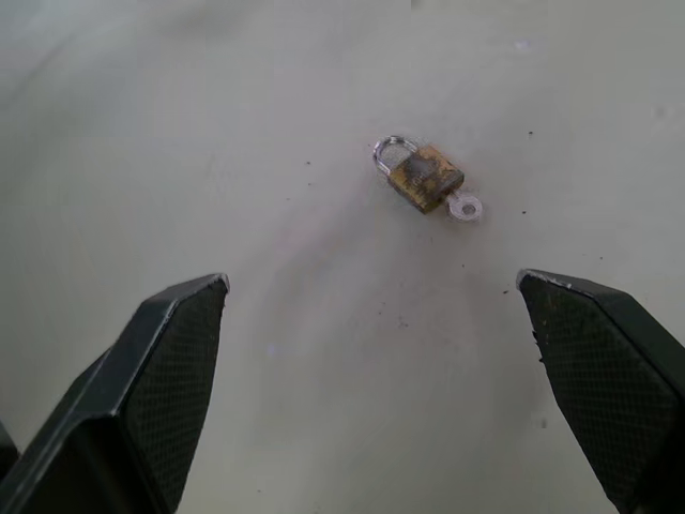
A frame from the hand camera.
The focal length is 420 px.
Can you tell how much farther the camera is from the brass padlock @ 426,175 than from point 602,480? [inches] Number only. 3.7
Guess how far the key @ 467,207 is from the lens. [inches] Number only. 6.5
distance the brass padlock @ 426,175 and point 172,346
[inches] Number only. 4.9
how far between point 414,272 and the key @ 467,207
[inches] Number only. 1.3
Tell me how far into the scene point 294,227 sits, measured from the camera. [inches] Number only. 7.3
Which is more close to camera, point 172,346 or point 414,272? point 172,346
